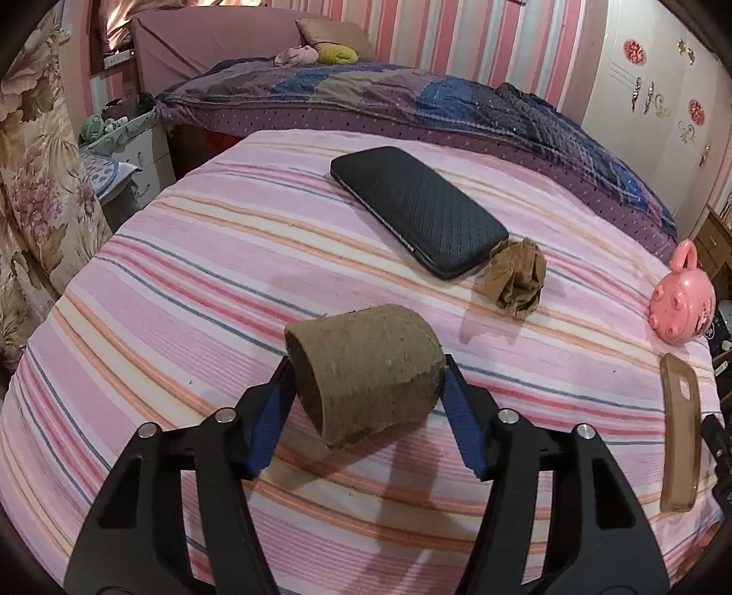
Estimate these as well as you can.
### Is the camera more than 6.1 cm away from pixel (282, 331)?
yes

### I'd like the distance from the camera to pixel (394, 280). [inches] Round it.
about 7 in

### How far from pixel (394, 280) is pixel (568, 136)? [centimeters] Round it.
about 91 cm

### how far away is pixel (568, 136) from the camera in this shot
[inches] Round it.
about 25 in

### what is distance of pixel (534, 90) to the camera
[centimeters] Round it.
about 167 cm

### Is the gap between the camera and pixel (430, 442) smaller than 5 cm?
no

